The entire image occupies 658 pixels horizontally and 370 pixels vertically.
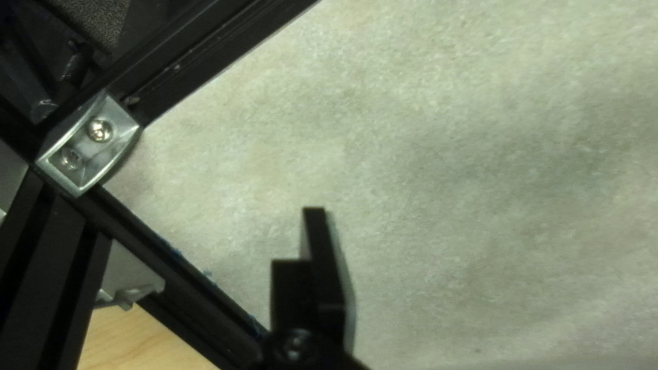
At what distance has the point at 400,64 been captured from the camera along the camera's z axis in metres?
0.225

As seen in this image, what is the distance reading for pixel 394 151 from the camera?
0.803 feet

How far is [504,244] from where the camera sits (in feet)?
0.913

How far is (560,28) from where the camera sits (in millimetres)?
224

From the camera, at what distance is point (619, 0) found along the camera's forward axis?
0.726 ft

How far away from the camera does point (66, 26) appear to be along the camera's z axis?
110.2cm

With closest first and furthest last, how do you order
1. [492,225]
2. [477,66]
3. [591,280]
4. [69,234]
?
[69,234] < [477,66] < [492,225] < [591,280]

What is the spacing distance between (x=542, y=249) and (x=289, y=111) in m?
0.127

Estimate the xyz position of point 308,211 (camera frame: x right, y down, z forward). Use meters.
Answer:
(-0.005, 0.006, 0.142)

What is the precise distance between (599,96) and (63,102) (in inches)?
7.53

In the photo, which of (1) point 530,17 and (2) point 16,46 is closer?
(1) point 530,17

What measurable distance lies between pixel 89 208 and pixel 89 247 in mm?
15

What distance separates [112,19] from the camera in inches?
43.98

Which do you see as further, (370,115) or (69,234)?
(370,115)

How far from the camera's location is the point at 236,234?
259 millimetres

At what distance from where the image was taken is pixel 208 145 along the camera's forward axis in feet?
0.766

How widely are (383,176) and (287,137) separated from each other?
0.041 metres

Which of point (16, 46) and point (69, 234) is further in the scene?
point (16, 46)

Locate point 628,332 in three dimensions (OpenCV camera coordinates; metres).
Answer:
(0.138, 0.069, 0.319)

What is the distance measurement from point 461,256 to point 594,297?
69mm

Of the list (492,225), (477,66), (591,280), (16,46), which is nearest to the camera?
(477,66)

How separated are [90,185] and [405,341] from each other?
6.56 inches

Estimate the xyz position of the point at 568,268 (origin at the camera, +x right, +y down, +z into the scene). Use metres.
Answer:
(0.101, 0.036, 0.290)
